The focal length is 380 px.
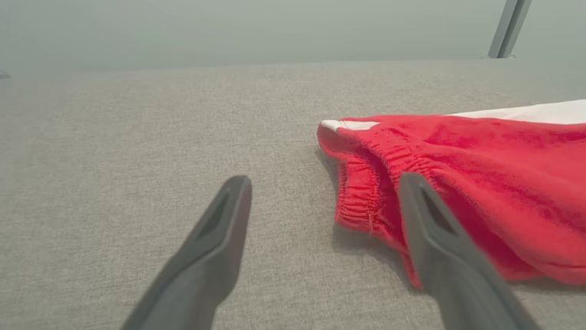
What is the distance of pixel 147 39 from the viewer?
65.9 centimetres

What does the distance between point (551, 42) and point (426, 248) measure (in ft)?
3.146

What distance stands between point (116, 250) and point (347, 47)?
613mm

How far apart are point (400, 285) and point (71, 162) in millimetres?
225

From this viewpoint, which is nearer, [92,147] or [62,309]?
[62,309]

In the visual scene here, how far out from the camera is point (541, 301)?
182mm

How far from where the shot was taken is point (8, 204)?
23.2 cm

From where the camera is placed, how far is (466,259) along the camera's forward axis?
0.072 metres

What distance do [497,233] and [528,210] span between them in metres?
0.021

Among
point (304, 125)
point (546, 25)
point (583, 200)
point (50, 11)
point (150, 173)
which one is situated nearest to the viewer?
point (583, 200)

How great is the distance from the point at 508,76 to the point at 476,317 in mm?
415

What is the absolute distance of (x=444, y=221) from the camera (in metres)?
0.083

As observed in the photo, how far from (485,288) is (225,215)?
0.057m

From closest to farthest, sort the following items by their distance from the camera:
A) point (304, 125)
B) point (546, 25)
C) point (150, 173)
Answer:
point (150, 173) < point (304, 125) < point (546, 25)

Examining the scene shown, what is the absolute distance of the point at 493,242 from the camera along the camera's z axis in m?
0.186

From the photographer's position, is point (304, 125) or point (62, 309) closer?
point (62, 309)

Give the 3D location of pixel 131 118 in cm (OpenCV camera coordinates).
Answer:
(-12.9, -3.8, 31.2)

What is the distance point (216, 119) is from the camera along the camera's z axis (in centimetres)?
30.9

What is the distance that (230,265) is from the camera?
0.085m

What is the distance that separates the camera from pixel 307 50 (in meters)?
0.710

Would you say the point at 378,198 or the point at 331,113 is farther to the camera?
the point at 331,113

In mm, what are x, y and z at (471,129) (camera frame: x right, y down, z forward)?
(118, -24, 238)

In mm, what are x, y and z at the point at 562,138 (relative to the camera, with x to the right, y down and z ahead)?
(196, -19, 252)
